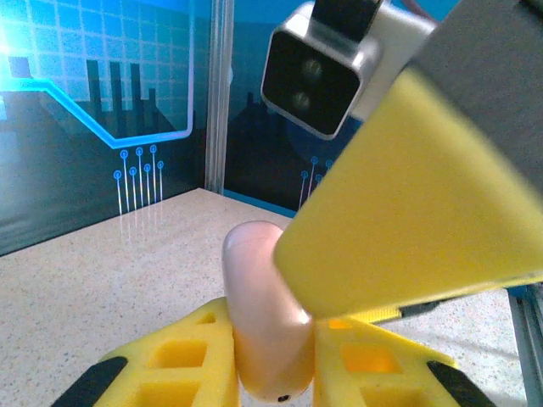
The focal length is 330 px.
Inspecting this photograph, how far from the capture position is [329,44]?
123mm

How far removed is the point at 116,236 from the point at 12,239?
153mm

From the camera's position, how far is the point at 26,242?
0.540m

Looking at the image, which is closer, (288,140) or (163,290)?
(163,290)

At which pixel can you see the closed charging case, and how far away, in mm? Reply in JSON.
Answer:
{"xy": [259, 321], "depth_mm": 70}

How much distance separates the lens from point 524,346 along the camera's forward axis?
1.505 ft

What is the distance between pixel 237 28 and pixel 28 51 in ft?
1.446

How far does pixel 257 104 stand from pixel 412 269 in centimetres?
78.6

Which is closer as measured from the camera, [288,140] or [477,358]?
[477,358]

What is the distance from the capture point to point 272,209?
0.822 metres

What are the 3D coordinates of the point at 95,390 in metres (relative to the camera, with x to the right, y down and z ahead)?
(-0.029, 0.031, 0.054)

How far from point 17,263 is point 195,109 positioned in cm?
48.1

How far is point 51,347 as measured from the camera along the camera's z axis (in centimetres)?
36.4

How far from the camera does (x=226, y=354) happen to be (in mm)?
65

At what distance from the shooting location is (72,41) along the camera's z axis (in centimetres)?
52.0

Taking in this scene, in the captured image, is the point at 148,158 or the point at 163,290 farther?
the point at 148,158

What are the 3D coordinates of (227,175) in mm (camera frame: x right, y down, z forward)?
(-118, -74, 898)

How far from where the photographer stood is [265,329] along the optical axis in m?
0.070
